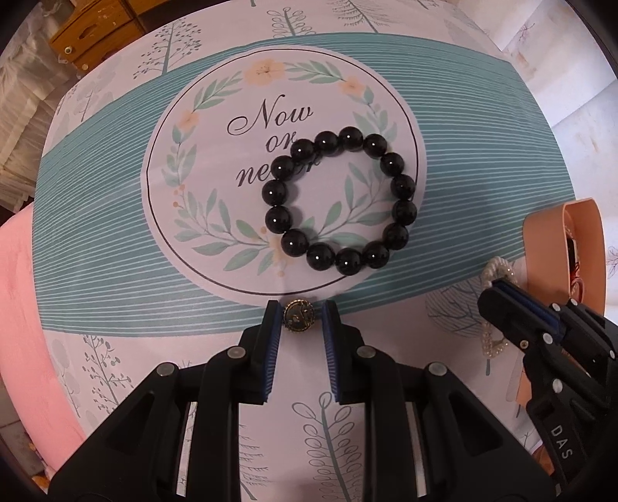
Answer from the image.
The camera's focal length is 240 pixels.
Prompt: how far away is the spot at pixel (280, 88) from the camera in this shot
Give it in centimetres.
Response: 15

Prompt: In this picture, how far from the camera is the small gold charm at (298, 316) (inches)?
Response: 5

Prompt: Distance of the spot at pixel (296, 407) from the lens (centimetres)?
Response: 13

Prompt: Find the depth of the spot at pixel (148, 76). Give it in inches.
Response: 6

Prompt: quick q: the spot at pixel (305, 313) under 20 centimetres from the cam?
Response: yes

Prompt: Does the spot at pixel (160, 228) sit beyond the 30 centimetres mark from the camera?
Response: no

